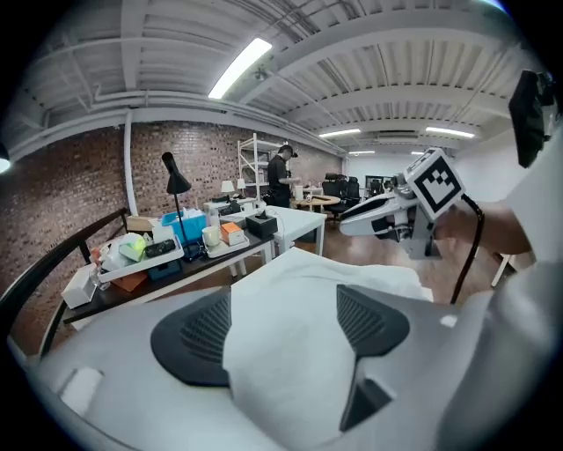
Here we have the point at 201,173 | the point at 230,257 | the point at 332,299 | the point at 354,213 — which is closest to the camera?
the point at 354,213

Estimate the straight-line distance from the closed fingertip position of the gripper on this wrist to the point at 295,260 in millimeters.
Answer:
453

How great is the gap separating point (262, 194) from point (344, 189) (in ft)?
7.129

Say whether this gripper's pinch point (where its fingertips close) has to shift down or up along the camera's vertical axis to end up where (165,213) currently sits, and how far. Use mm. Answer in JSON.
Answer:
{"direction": "up", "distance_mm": 206}

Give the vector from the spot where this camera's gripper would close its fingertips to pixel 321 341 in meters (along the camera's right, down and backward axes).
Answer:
(0.074, 0.215, -0.127)

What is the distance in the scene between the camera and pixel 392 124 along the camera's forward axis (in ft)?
8.838

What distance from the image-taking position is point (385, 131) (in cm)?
353.8

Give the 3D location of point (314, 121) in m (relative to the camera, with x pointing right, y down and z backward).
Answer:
(0.916, -3.181, -3.553)

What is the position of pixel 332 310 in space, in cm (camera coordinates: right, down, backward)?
(12.9, 23.8, -31.1)

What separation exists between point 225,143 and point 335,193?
2717 millimetres

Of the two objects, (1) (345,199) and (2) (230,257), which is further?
(1) (345,199)

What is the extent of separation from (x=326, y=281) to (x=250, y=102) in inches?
142.26

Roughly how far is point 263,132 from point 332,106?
5.854 ft

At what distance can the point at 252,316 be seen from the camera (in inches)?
12.14

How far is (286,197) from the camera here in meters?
1.959

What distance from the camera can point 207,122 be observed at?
2042 mm

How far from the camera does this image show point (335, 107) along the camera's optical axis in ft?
7.667

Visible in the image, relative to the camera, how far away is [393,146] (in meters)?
4.285

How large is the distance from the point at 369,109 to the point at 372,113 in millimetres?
253

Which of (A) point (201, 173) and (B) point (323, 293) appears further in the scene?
(A) point (201, 173)

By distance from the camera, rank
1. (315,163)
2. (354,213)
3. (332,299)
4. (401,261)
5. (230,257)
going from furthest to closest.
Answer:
(315,163) → (401,261) → (230,257) → (332,299) → (354,213)

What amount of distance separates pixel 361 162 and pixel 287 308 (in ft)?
22.320

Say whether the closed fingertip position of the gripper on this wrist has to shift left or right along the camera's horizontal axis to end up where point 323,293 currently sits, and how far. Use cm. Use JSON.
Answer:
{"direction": "right", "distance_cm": 10.8}

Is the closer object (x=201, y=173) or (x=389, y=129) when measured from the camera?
(x=201, y=173)

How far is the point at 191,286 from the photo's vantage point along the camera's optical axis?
1277 millimetres

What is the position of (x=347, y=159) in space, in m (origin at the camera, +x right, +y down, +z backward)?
(2.912, -2.952, -5.640)

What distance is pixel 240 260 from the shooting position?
143.2cm
